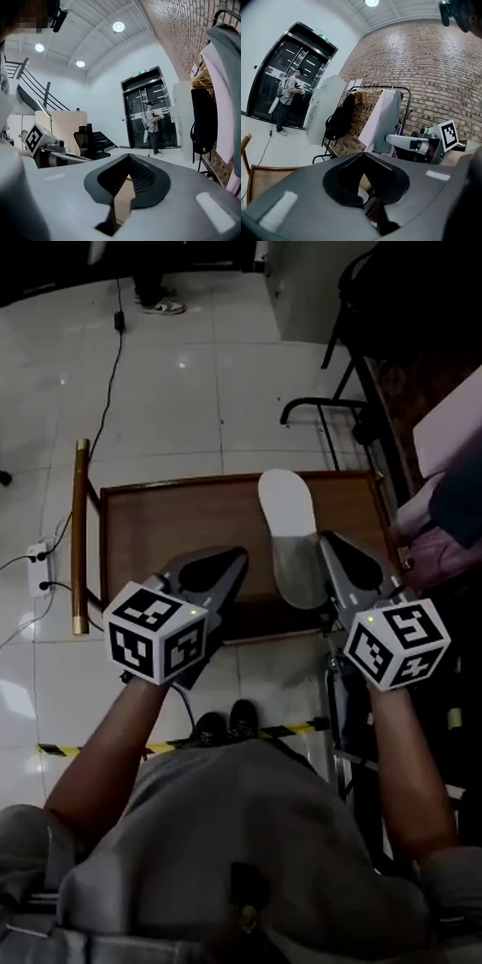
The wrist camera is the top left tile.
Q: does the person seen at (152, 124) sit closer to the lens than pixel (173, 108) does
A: No
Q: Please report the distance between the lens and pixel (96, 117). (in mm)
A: It's about 4139 mm away.
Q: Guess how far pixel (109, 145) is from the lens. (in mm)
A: It's 3400 mm away.
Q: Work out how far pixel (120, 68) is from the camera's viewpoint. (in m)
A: Maybe 3.079 m.
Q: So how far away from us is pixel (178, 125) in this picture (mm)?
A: Estimated at 1675 mm.
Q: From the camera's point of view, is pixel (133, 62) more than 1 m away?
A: Yes
